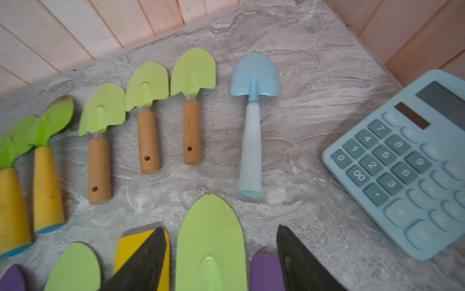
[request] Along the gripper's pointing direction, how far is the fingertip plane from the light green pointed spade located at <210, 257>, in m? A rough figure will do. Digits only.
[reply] 0.04
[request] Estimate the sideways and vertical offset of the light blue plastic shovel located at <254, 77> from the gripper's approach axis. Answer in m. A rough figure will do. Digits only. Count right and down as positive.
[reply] [0.04, -0.06]
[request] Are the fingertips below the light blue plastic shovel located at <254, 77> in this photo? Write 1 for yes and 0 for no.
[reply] 1
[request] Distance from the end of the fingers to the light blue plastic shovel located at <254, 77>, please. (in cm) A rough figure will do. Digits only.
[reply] 19
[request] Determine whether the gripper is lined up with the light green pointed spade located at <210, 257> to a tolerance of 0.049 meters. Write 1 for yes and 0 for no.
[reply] 0
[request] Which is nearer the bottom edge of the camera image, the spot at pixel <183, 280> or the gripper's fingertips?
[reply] the spot at pixel <183, 280>
